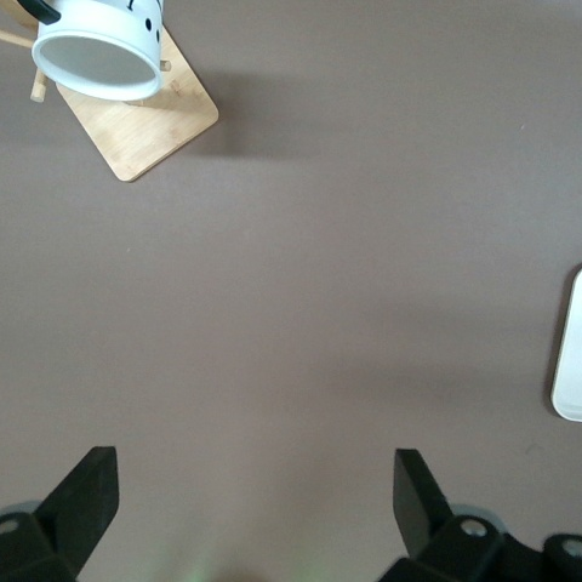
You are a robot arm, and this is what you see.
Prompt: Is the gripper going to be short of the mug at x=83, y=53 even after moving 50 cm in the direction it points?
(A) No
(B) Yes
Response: (A) No

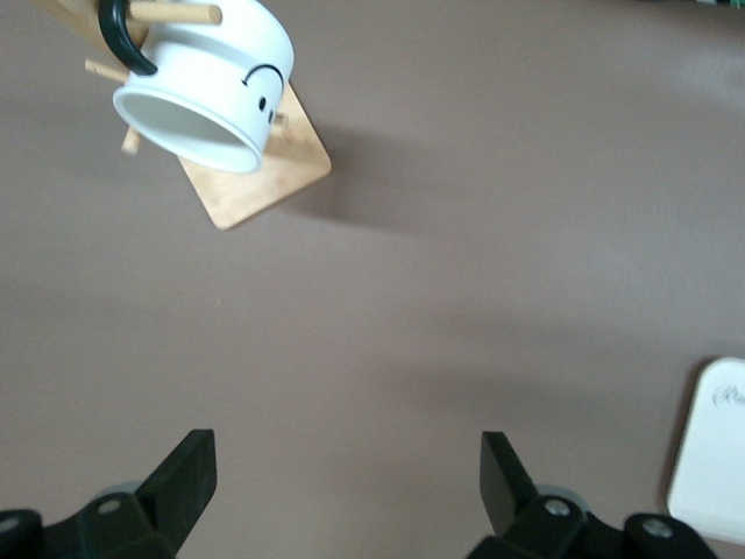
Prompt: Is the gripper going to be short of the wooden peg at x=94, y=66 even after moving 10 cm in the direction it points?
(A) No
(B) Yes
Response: (B) Yes

